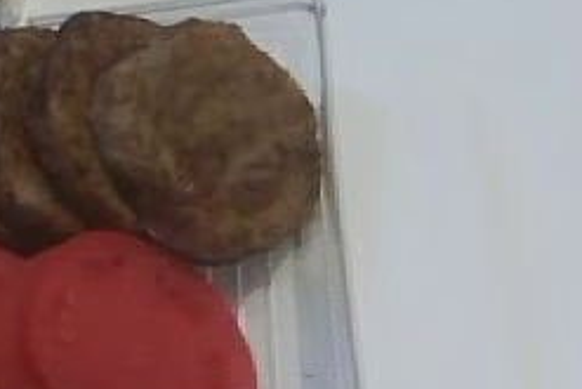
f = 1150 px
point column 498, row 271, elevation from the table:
0.0 inches
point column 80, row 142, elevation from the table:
2.3 inches
